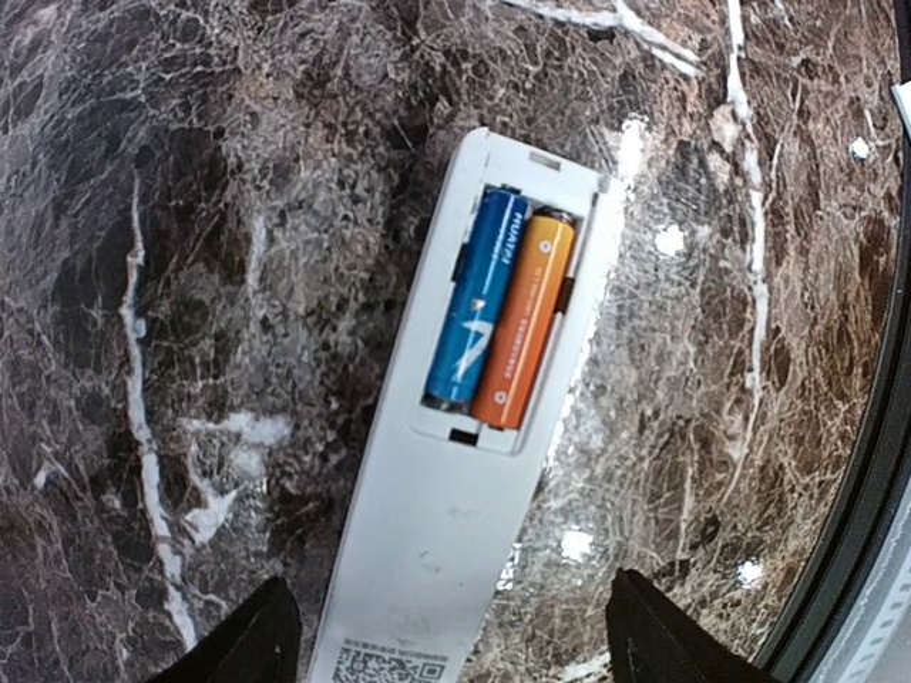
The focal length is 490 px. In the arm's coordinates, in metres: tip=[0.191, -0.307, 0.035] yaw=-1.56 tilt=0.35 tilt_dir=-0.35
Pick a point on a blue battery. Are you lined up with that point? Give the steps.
Blue battery: pixel (491, 249)
Going straight down, the gripper lands at: (452, 590)
Offset right in the picture ≈ 0.009 m
Offset up in the picture ≈ 0.072 m
Picture right, in the arm's axes = (cos(yaw), sin(yaw)) = (cos(-1.56), sin(-1.56)) = (0.011, -1.000)
Picture up, in the arm's axes = (-sin(yaw), cos(yaw)) = (1.000, 0.011)
Move = offset right × picture right + offset up × picture up = 0.009 × (0.011, -1.000) + 0.072 × (1.000, 0.011) = (0.072, -0.008) m
Target = tip + move = (0.191, -0.307) + (0.072, -0.008) = (0.263, -0.315) m
Length of the move = √(0.072² + (-0.008)²) = 0.072 m
Lined up (within 0.02 m)? 0.072 ≥ 0.02, so no
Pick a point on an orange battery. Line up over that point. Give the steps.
Orange battery: pixel (523, 327)
Going straight down, the gripper lands at: (452, 590)
Offset right in the picture ≈ 0.015 m
Offset up in the picture ≈ 0.057 m
Picture right, in the arm's axes = (cos(yaw), sin(yaw)) = (cos(-1.56), sin(-1.56)) = (0.011, -1.000)
Picture up, in the arm's axes = (-sin(yaw), cos(yaw)) = (1.000, 0.011)
Move = offset right × picture right + offset up × picture up = 0.015 × (0.011, -1.000) + 0.057 × (1.000, 0.011) = (0.057, -0.014) m
Target = tip + move = (0.191, -0.307) + (0.057, -0.014) = (0.248, -0.321) m
Length of the move = √(0.057² + (-0.014)²) = 0.059 m
Lined up already (within 0.02 m)? 0.059 ≥ 0.02, so no
